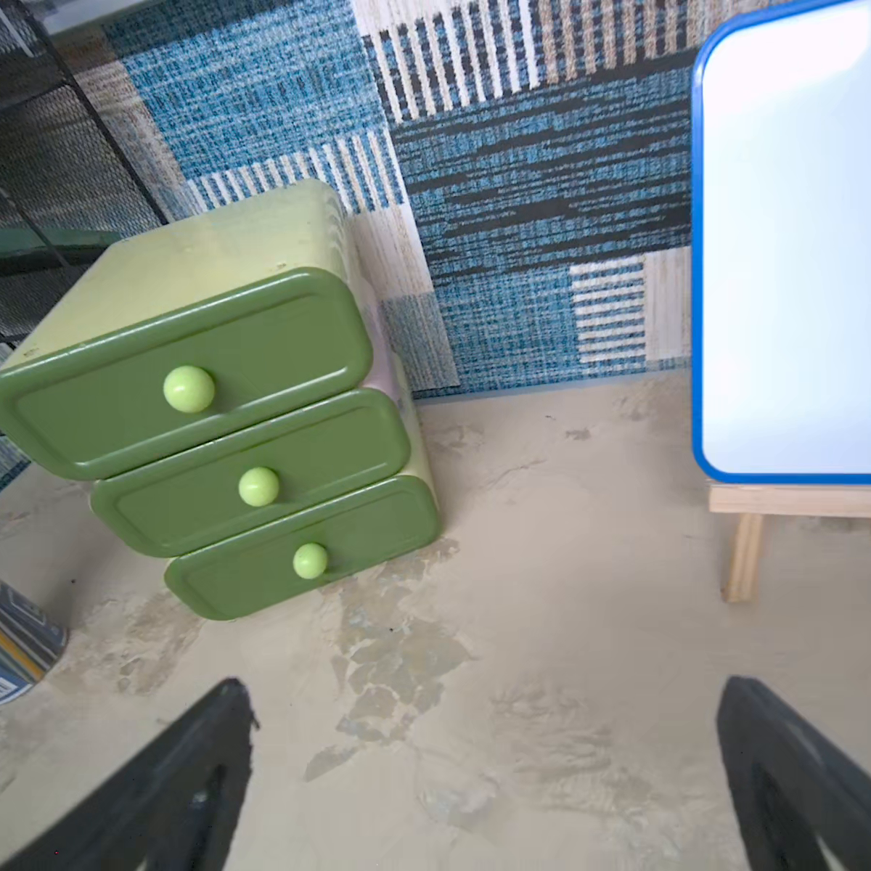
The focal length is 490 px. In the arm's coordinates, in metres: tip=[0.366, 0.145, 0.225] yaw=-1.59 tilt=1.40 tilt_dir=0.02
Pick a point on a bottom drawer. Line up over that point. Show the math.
Bottom drawer: at (236, 575)
Spot straight below the gripper: below the picture
Offset right in the picture ~ -0.235 m
Offset up in the picture ~ 0.190 m
Picture right, in the arm's axes = (cos(yaw), sin(yaw)) = (cos(-1.59), sin(-1.59)) = (-0.019, -1.000)
Picture up, in the arm's axes = (-sin(yaw), cos(yaw)) = (1.000, -0.019)
Move = offset right * picture right + offset up * picture up = -0.235 * (-0.019, -1.000) + 0.190 * (1.000, -0.019) = (0.194, 0.231) m
Goal = tip + move = (0.366, 0.145) + (0.194, 0.231) = (0.560, 0.376) m
Distance to move = sqrt(0.194**2 + 0.231**2) = 0.302 m
Lined up already (within 0.02 m)? 0.302 >= 0.02, so no
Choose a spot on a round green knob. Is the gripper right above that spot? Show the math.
Round green knob: at (188, 388)
Spot straight below the gripper: below the picture
Offset right in the picture ~ -0.169 m
Offset up in the picture ~ 0.179 m
Picture right, in the arm's axes = (cos(yaw), sin(yaw)) = (cos(-1.59), sin(-1.59)) = (-0.019, -1.000)
Picture up, in the arm's axes = (-sin(yaw), cos(yaw)) = (1.000, -0.019)
Move = offset right * picture right + offset up * picture up = -0.169 * (-0.019, -1.000) + 0.179 * (1.000, -0.019) = (0.182, 0.166) m
Goal = tip + move = (0.366, 0.145) + (0.182, 0.166) = (0.548, 0.311) m
Distance to move = sqrt(0.182**2 + 0.166**2) = 0.246 m
Lined up (within 0.02 m)? 0.246 >= 0.02, so no
